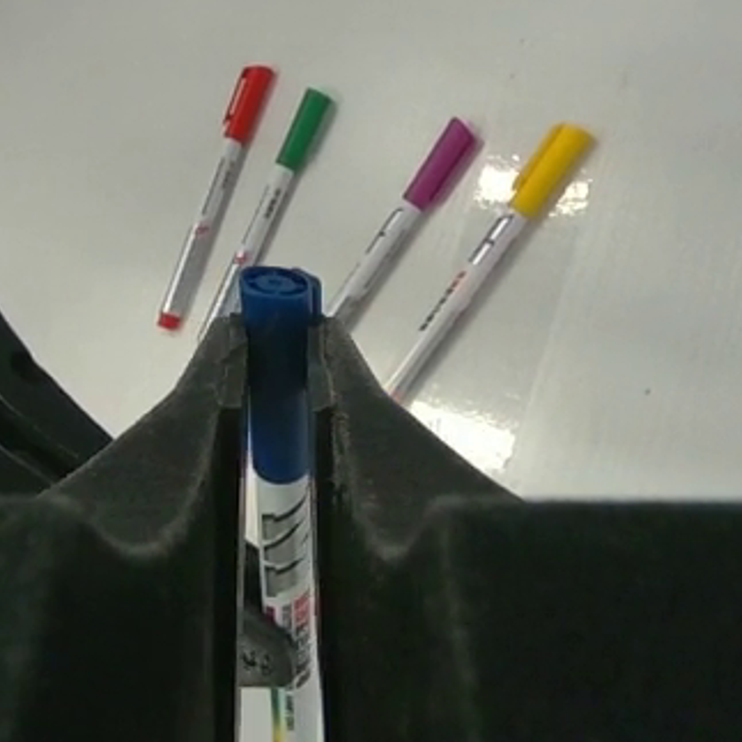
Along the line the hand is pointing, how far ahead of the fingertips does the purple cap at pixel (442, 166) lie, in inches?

about 7.3 in

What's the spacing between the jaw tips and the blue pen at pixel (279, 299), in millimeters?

about 12 mm

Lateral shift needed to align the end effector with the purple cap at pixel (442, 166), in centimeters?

6.8 cm right

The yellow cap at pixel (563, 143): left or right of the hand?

right

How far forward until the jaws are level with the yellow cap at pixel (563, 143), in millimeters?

about 173 mm

